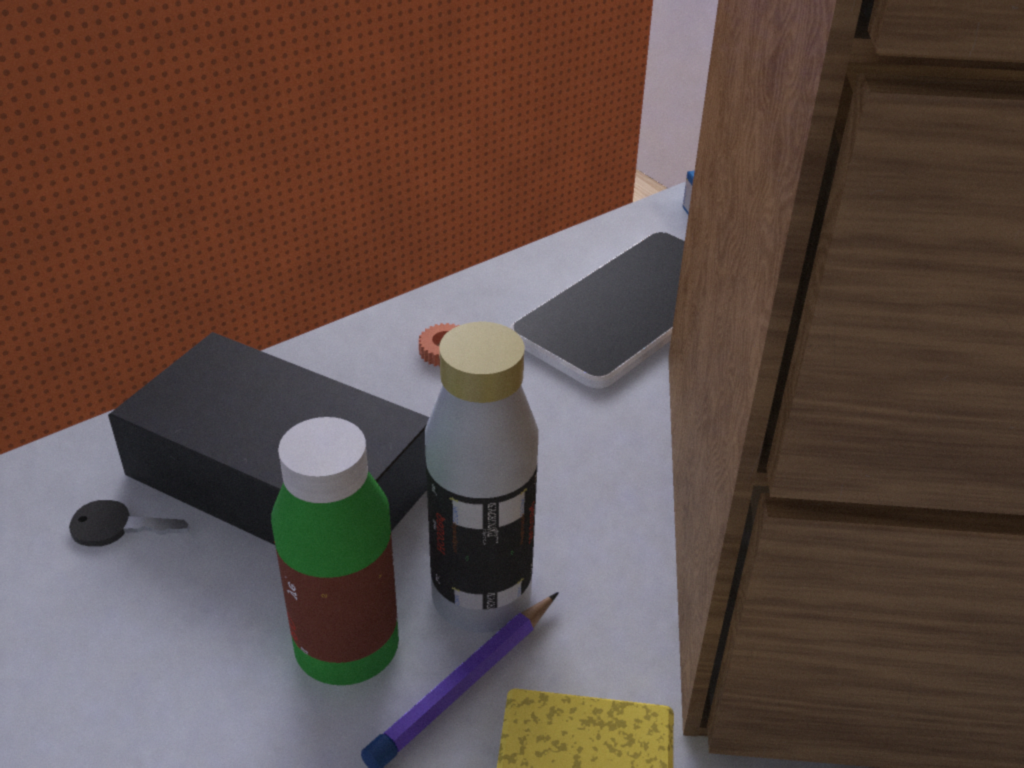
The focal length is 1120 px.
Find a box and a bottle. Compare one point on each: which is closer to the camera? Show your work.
Box: pixel (240, 424), depth ~ 50.0 cm
Bottle: pixel (335, 554), depth ~ 39.4 cm
Compare the depths: 39.4 < 50.0
Answer: bottle
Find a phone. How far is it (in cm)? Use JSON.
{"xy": [609, 314], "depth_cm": 62.2}
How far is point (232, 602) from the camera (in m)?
0.47
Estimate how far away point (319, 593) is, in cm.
40.7
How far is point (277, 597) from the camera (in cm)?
47.6
